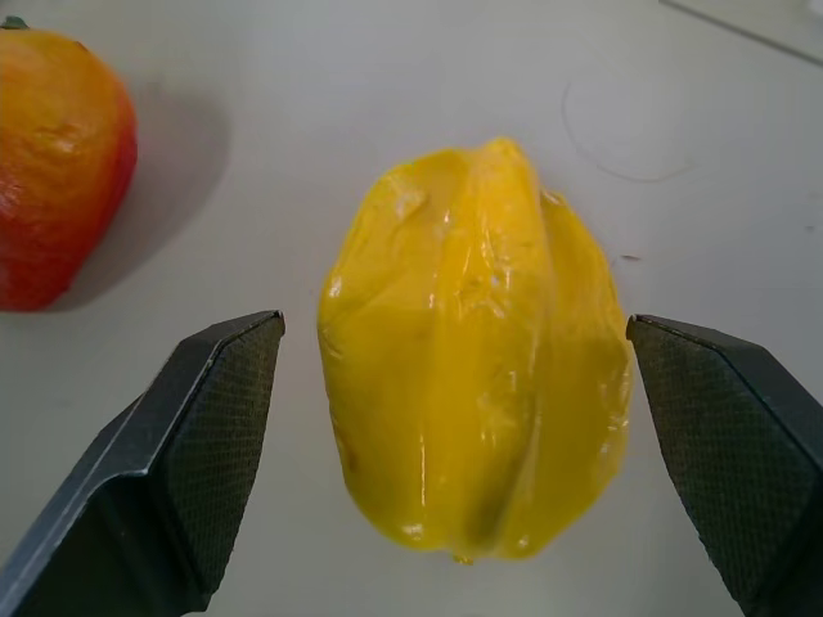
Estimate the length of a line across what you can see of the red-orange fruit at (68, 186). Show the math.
Actual size ~ 6.6 cm
Opposite edges: (68, 39), (68, 287)
Apparent size = 287 - 39 = 248 px
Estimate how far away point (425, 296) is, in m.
0.09
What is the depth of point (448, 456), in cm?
8.1
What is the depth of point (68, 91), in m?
0.13
